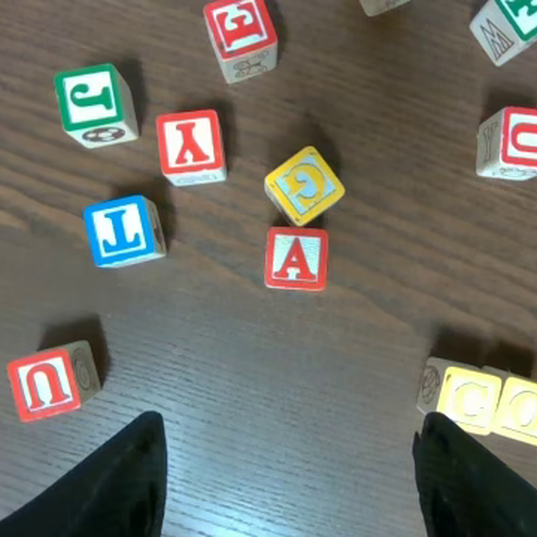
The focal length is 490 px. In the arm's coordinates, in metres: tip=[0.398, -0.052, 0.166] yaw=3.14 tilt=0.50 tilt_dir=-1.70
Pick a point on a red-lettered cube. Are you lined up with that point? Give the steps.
Red-lettered cube: pixel (190, 132)
Where the gripper would land: (263, 343)
Offset right in the picture ≈ -0.038 m
Offset up in the picture ≈ 0.106 m
Picture right, in the arm's axes = (cos(yaw), sin(yaw)) = (cos(3.14), sin(3.14)) = (-1.000, 0.002)
Picture up, in the arm's axes = (-sin(yaw), cos(yaw)) = (-0.002, -1.000)
Move = offset right * picture right + offset up * picture up = -0.038 * (-1.000, 0.002) + 0.106 * (-0.002, -1.000) = (0.038, -0.106) m
New position = tip + move = (0.398, -0.052) + (0.038, -0.106) = (0.436, -0.158) m
Distance to move = sqrt(0.038^2 + (-0.106)^2) = 0.113 m
Lined up (within 0.02 m)? 0.113 >= 0.02, so no
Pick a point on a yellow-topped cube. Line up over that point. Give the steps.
Yellow-topped cube: pixel (303, 185)
Where the gripper would land: (263, 343)
Offset right in the picture ≈ 0.018 m
Offset up in the picture ≈ 0.081 m
Picture right, in the arm's axes = (cos(yaw), sin(yaw)) = (cos(3.14), sin(3.14)) = (-1.000, 0.002)
Picture up, in the arm's axes = (-sin(yaw), cos(yaw)) = (-0.002, -1.000)
Move = offset right * picture right + offset up * picture up = 0.018 * (-1.000, 0.002) + 0.081 * (-0.002, -1.000) = (-0.018, -0.081) m
New position = tip + move = (0.398, -0.052) + (-0.018, -0.081) = (0.380, -0.133) m
Distance to move = sqrt((-0.018)^2 + (-0.081)^2) = 0.083 m
Lined up already (within 0.02 m)? 0.083 >= 0.02, so no
